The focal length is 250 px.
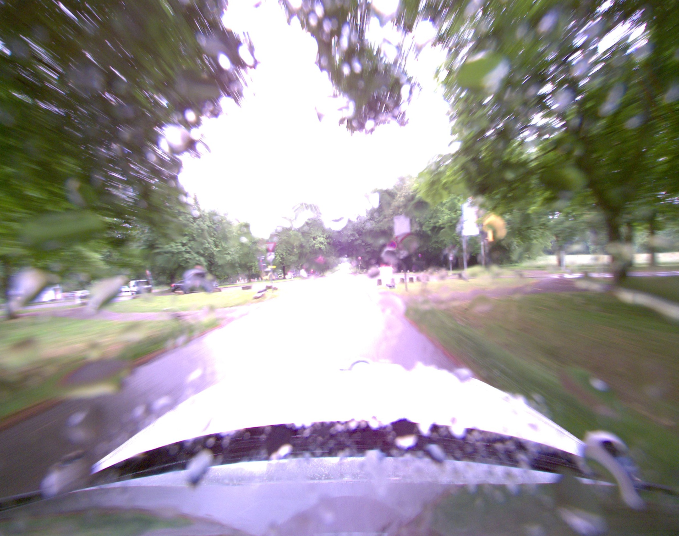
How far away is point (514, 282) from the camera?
15.2m

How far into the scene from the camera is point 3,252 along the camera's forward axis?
22.8 ft

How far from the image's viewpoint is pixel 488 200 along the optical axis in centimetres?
1330

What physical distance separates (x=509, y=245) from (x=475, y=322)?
1820 inches

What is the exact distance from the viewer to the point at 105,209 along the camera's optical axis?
7.01 metres

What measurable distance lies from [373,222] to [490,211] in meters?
36.7

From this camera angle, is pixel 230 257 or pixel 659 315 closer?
pixel 659 315

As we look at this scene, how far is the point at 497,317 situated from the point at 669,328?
3170 millimetres

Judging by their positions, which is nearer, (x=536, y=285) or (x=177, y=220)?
(x=177, y=220)

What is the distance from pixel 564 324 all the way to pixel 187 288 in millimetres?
32307

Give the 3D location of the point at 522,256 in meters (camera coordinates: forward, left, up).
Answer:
(47.70, -33.49, 1.85)

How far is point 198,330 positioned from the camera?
6.88m

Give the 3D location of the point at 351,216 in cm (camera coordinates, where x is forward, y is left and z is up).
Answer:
(5121, -142, 1002)

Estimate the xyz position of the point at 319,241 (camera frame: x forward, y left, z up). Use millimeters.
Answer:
(50512, 4846, 4895)

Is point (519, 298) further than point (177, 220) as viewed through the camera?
Yes

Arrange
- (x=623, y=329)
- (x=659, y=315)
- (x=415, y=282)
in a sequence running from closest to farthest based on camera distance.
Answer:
1. (x=623, y=329)
2. (x=659, y=315)
3. (x=415, y=282)

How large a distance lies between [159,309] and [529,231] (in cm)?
4212

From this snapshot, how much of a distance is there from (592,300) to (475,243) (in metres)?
27.7

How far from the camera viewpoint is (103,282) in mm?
6975

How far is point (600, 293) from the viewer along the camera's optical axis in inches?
361

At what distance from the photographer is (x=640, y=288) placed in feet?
33.7

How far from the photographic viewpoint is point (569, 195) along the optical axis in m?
13.6

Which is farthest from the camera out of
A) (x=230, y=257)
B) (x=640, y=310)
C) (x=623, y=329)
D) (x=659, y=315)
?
(x=230, y=257)
